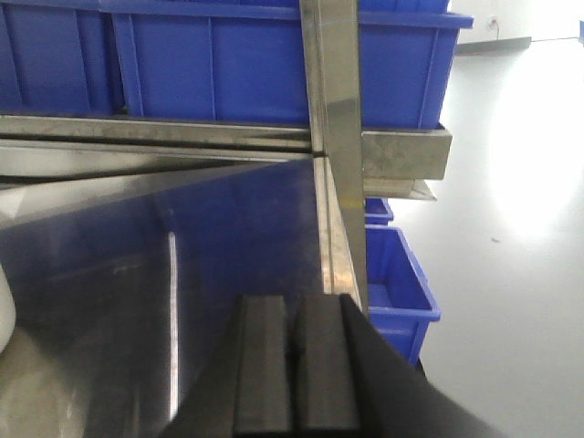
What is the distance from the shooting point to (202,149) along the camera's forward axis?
1.945 feet

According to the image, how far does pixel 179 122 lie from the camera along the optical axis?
59.5cm

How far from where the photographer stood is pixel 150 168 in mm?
582

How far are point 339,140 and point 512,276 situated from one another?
110.6 centimetres

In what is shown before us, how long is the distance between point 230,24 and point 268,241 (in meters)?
0.32

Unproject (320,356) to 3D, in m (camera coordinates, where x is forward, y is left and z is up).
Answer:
(0.092, -0.007, -0.031)

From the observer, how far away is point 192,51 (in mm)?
582

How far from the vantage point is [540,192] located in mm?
1851

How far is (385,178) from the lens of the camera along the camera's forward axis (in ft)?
2.05

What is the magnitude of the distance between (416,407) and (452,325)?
50.81 inches

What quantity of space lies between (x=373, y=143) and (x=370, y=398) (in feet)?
1.77

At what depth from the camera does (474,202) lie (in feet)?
6.05

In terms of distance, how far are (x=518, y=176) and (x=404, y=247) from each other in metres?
1.25

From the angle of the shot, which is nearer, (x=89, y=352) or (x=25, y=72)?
(x=89, y=352)

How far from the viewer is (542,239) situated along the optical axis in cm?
156.2

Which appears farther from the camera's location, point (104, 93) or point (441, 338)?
point (441, 338)

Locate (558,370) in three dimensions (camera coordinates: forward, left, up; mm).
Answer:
(1085, -647, -401)

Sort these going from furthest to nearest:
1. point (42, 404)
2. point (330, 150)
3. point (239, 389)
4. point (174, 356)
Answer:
point (330, 150)
point (174, 356)
point (42, 404)
point (239, 389)

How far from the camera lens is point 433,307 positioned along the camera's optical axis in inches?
33.88

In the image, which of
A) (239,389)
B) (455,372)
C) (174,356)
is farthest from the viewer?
(455,372)

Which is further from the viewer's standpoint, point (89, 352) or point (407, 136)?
point (407, 136)

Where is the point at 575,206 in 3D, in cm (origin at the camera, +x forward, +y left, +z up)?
(173.0, -109.3, -1.1)
